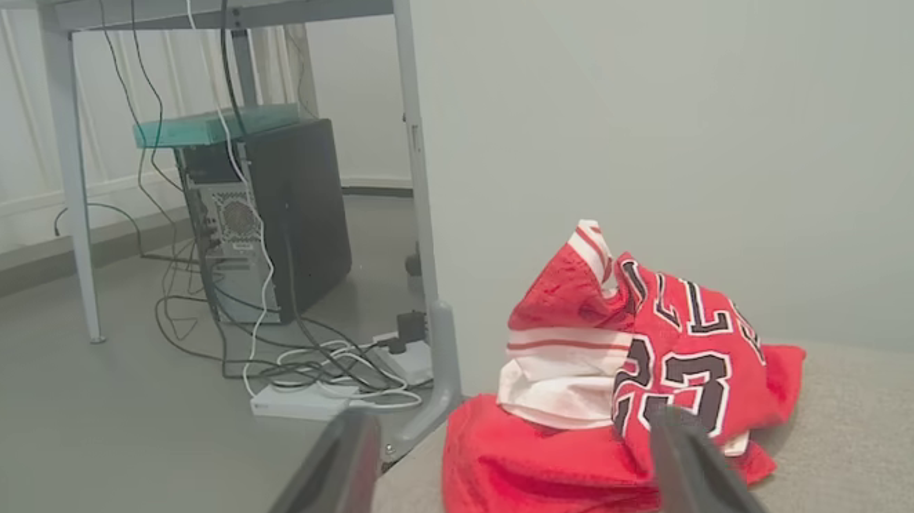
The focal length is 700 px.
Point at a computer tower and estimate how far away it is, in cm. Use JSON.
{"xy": [289, 192], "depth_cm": 170.1}
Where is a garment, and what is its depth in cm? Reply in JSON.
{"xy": [633, 344], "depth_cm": 38.7}
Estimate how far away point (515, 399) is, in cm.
42.2
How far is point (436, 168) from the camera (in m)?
0.98
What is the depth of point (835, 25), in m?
0.72
